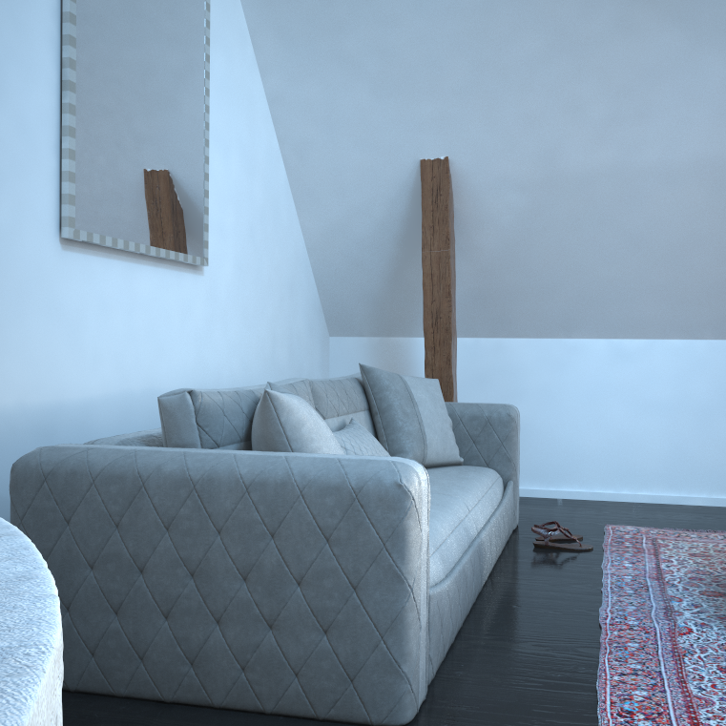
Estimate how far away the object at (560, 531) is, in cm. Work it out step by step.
Edge pixels: (537, 535), (581, 535)
Physical span ≈ 20.7 cm
Span in the image = 581 − 537 = 44 px
Focal length ≈ 850 px
Distance = focal length × physical span / span in the image = 850 × 20.7 / 44 = 399.9 cm
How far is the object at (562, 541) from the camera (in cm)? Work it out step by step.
Edge pixels: (533, 541), (593, 547)
Physical span ≈ 26.7 cm
Span in the image = √((593 − 533)² + (547 − 541)²) = 60 px
Distance = focal length × physical span / span in the image = 850 × 26.7 / 60 = 378.2 cm
